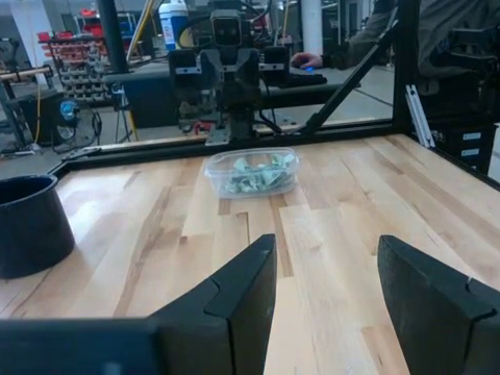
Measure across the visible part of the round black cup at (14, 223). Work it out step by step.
Physical size ≈ 11.5 cm
Edges: (2, 180), (29, 274)
Size in pixels = √((29 - 2)² + (274 - 180)²) = 98 px
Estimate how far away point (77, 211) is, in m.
0.515
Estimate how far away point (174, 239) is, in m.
0.435
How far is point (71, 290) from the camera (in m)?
0.361
